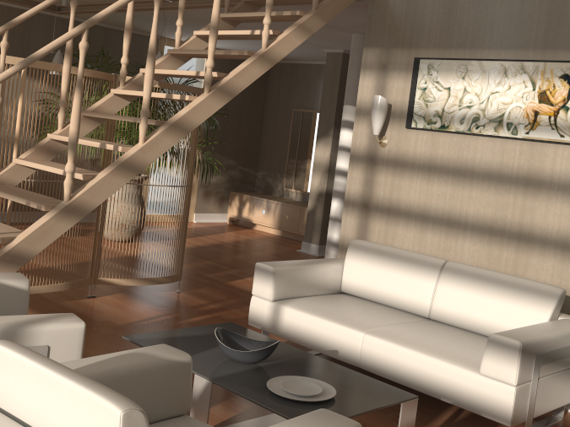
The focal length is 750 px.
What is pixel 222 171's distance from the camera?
1060 cm

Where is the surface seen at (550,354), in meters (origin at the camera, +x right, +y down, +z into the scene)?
(1.25, 0.66, 3.55)

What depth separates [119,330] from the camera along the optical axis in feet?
15.9

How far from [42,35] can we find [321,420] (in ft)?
24.1

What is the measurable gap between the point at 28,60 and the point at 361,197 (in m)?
2.58

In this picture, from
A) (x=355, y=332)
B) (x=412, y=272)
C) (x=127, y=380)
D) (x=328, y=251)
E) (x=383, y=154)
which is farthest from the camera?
(x=328, y=251)

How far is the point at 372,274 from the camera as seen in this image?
4.71 metres

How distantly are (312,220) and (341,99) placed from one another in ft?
4.78

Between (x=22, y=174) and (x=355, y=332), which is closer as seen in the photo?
(x=355, y=332)

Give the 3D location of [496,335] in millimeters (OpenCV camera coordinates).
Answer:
(967, 555, 3425)

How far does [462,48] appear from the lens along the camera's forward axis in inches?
190

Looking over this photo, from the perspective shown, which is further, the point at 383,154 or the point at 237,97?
the point at 237,97

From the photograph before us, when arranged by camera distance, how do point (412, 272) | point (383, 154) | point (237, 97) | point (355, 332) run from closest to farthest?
point (355, 332) → point (412, 272) → point (383, 154) → point (237, 97)

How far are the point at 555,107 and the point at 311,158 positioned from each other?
6.06 meters

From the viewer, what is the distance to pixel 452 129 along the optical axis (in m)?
4.86

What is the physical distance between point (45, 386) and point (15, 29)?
720cm

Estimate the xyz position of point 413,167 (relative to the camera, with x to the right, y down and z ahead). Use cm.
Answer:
(88, -31, 509)

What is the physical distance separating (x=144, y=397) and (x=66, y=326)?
538 millimetres

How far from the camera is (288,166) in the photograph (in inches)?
417

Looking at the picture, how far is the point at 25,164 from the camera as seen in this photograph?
454cm

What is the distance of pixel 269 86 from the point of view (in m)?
10.9

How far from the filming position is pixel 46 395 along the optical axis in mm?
1856
